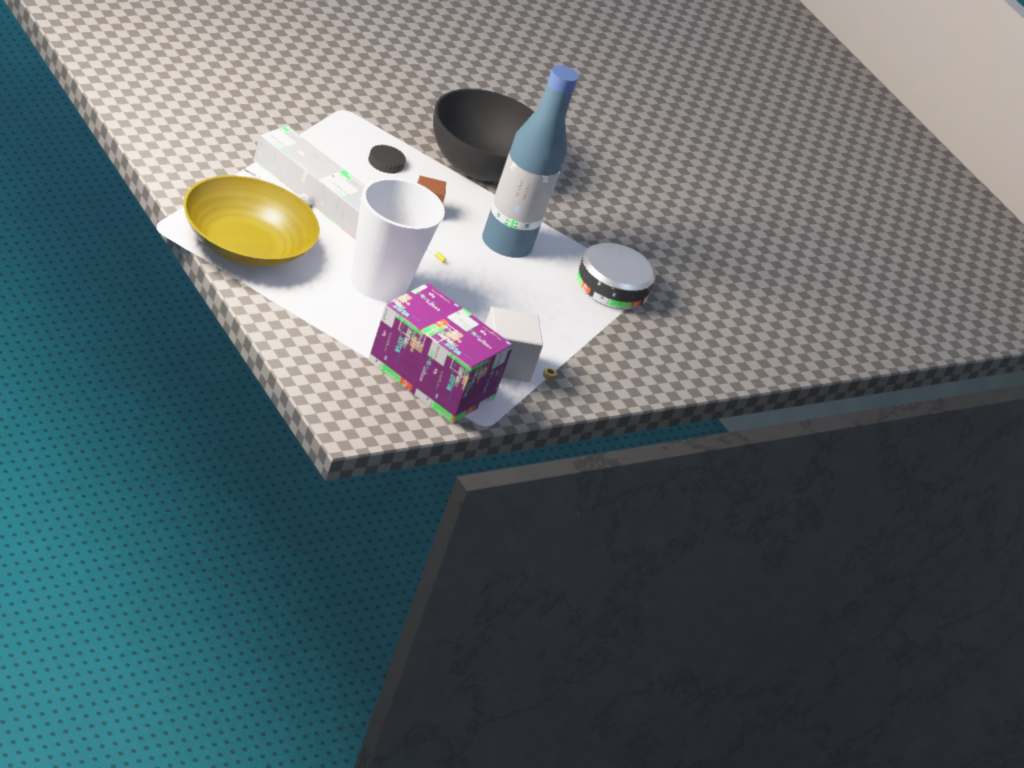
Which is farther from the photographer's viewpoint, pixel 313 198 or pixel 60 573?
pixel 60 573

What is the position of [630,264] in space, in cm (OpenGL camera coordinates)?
(13.3, 13.5, -295.3)

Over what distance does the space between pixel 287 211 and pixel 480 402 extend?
0.333 meters

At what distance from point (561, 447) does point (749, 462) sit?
121.1 cm

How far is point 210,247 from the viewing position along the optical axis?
277.0 centimetres

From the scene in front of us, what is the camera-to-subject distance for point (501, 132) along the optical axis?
3.123m

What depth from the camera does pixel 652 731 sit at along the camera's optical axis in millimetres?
2815

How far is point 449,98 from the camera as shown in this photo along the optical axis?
3.086m

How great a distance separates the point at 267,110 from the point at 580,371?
0.524 m

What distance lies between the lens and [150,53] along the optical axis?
121.37 inches

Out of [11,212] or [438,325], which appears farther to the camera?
[11,212]

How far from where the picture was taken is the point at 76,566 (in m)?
3.298

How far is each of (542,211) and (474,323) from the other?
0.270 metres

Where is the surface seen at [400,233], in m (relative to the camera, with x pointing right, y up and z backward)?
(-0.117, 0.158, -2.756)

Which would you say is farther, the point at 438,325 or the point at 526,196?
the point at 526,196

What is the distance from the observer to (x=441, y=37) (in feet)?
10.836

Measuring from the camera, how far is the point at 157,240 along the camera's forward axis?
3885 mm
